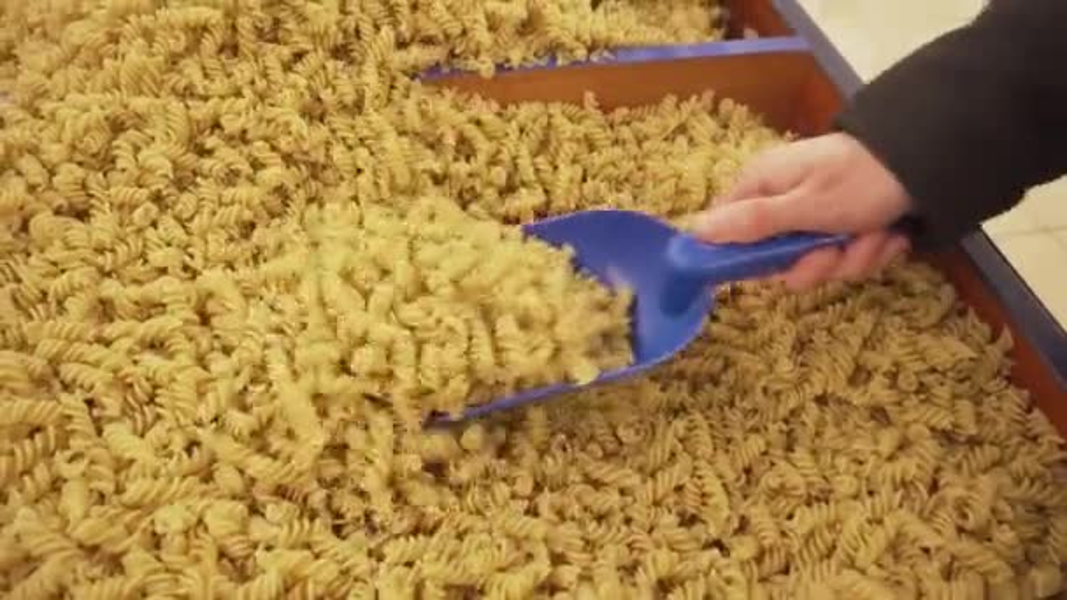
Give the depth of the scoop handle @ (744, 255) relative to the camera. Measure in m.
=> Roughly 0.908 metres from the viewpoint.
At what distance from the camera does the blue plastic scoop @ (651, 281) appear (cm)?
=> 97.0 centimetres.
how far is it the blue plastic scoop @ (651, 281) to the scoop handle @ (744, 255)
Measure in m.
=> Estimated: 0.077 metres.
